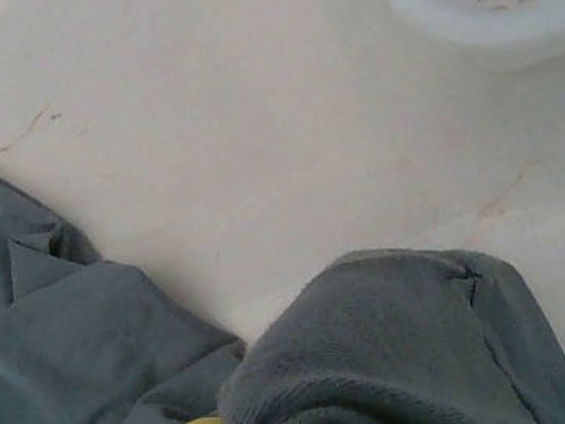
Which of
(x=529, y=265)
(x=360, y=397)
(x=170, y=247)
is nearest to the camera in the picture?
(x=360, y=397)

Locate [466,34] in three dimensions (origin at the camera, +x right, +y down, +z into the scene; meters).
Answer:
(0.058, -0.056, 0.203)

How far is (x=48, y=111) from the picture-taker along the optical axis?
37.1 cm

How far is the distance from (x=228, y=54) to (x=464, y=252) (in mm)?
167

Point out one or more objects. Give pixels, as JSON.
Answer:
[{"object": "t-shirt", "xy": [428, 344]}]

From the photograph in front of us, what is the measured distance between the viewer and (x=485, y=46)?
203 mm

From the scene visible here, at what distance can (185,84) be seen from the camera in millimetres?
350

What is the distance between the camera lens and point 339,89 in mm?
324

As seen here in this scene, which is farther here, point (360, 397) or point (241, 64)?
point (241, 64)

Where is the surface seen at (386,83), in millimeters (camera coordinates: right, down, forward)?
(52, -64, 318)

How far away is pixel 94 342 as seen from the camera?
300 mm

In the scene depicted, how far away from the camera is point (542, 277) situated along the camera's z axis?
27.6 centimetres

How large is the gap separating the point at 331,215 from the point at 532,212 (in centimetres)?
9.0

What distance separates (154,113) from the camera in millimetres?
350

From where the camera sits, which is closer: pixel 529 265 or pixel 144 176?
pixel 529 265

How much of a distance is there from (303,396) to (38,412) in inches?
9.72

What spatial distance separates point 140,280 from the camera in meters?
0.307
